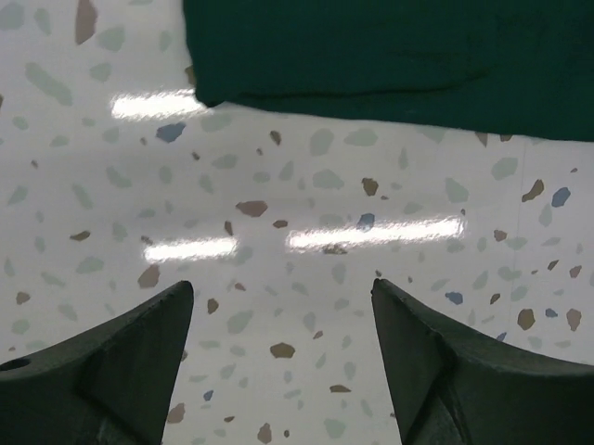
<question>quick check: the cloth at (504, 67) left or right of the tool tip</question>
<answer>Right</answer>
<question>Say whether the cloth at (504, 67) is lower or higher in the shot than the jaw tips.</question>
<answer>Higher</answer>
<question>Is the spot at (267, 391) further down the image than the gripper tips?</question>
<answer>Yes</answer>
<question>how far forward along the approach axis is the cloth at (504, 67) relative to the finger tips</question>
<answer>About 13.2 centimetres</answer>
